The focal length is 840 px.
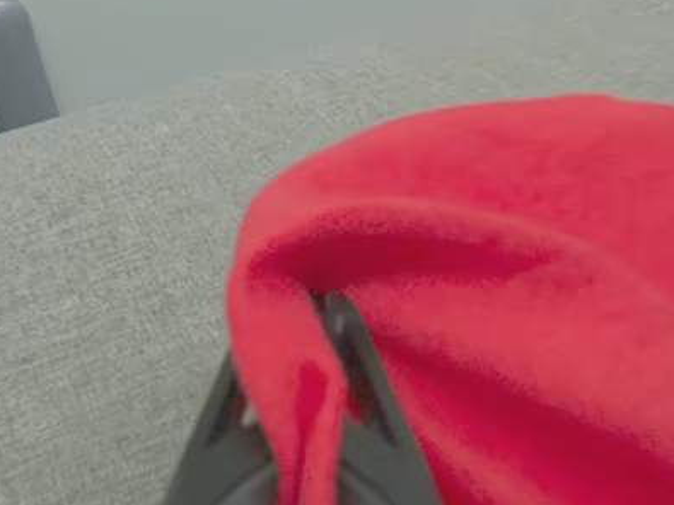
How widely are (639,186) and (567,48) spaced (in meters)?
0.148

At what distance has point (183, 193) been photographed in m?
0.225

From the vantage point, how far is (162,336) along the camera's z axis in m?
0.186

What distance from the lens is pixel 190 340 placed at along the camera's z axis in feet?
0.608

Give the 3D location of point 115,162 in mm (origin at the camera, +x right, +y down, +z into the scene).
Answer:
(-64, -26, 237)

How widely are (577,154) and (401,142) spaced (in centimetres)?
3.5

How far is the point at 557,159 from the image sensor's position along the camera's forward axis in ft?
0.469

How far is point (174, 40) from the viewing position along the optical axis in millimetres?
588

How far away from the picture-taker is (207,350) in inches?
7.24

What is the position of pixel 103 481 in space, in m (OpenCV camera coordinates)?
(-0.046, 0.045, 0.159)

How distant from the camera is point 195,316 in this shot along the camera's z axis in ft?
0.626

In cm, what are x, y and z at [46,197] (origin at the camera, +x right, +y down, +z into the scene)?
(-8.0, -1.5, 22.5)

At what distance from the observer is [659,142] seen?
15.6 centimetres

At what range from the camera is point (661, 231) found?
5.68 inches
